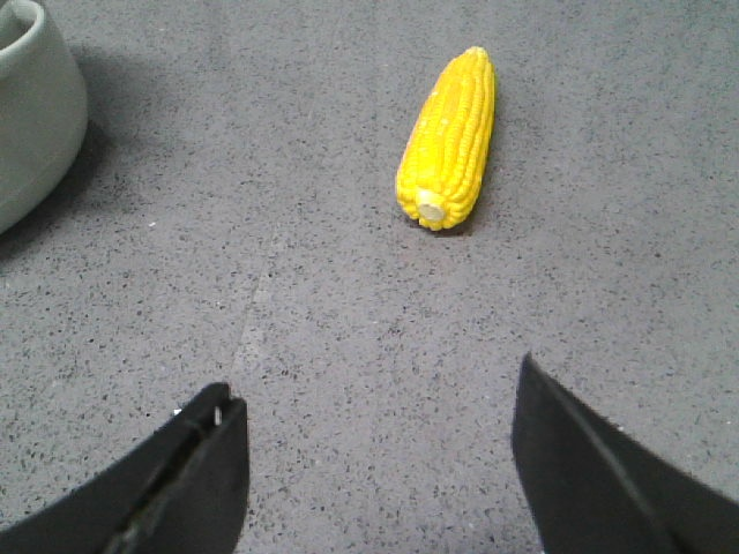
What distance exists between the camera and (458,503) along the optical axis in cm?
26.1

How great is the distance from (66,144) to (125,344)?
14.0 centimetres

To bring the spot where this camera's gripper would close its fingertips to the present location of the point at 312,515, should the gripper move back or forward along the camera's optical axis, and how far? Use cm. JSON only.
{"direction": "forward", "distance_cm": 14.2}

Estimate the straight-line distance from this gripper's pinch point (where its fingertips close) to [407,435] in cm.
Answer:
17.3

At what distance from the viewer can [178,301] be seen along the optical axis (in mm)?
333

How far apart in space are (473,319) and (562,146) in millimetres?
169

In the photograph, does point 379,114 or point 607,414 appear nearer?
point 607,414

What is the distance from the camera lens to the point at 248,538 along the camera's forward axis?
9.97 inches

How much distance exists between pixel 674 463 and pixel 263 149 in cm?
31.8

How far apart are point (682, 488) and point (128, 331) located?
0.30 meters

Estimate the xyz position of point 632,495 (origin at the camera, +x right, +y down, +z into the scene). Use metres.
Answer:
(0.033, 0.029, 0.071)

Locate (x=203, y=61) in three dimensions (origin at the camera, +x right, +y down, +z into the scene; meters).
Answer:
(-0.138, -0.172, 0.487)

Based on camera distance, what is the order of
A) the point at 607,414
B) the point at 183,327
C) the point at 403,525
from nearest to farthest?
the point at 403,525, the point at 607,414, the point at 183,327

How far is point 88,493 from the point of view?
0.249 feet

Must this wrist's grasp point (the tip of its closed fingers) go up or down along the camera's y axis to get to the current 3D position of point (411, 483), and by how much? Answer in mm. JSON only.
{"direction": "down", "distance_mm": 71}

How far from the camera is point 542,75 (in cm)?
46.8

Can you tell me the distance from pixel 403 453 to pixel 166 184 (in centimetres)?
24.4

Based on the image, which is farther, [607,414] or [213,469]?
[607,414]

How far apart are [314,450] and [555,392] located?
198 mm

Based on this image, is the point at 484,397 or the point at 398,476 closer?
the point at 398,476

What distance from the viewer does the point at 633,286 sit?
335 millimetres

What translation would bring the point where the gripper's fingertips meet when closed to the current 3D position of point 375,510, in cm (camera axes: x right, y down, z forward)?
(0.2, 8.0, 14.3)

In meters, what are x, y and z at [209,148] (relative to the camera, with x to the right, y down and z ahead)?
(-0.114, -0.084, 0.417)

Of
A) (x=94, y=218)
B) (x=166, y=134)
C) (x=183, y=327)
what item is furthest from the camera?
(x=166, y=134)

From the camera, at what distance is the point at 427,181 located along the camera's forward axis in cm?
33.3

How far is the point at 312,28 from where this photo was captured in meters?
0.52

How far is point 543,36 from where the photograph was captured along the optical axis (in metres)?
0.50
